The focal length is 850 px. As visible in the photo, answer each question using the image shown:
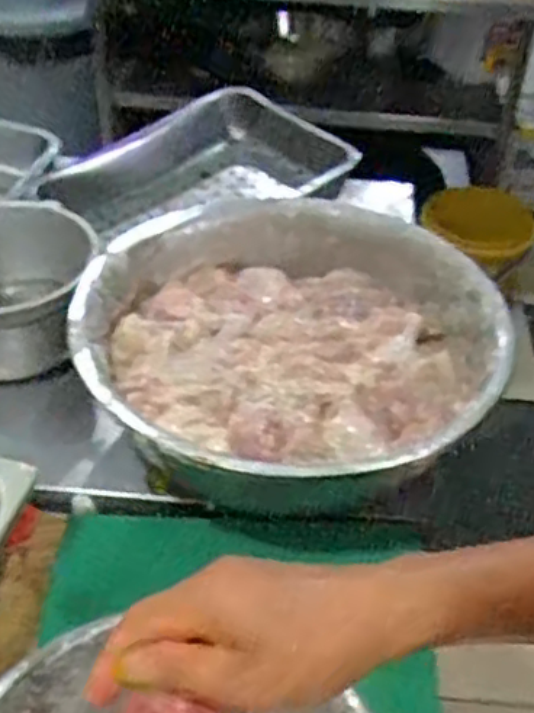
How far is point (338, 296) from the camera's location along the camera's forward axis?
2.852ft

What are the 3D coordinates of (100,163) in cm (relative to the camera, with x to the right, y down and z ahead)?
(-21.5, -25.1, 110.7)

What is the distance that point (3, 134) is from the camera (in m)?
1.166

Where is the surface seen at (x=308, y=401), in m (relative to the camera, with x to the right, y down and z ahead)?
(0.036, 0.039, 0.746)

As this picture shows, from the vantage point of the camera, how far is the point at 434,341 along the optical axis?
849 mm

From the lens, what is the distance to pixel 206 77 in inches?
95.45

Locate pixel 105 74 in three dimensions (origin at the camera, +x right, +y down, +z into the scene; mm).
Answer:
(-411, -716, 2165)

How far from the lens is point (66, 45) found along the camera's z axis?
85.74 inches

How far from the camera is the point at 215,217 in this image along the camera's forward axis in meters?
0.881

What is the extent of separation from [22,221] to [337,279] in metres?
0.340

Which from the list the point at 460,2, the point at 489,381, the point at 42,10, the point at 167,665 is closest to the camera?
the point at 167,665

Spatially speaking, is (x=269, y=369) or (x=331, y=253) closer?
(x=269, y=369)

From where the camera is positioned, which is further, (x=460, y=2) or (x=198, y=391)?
(x=460, y=2)

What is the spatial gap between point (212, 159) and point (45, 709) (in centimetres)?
74.3

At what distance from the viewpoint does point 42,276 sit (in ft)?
3.086

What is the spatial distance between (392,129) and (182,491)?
1.643 metres

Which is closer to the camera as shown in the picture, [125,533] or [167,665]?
[167,665]

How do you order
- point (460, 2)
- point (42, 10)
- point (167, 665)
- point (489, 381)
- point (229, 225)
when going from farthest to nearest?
point (42, 10) > point (460, 2) > point (229, 225) > point (489, 381) > point (167, 665)

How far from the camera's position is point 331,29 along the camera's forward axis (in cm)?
212.0

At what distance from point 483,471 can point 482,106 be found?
91.6 centimetres

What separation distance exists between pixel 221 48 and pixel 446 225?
815mm

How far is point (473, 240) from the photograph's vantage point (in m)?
2.255

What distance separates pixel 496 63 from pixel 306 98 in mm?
556
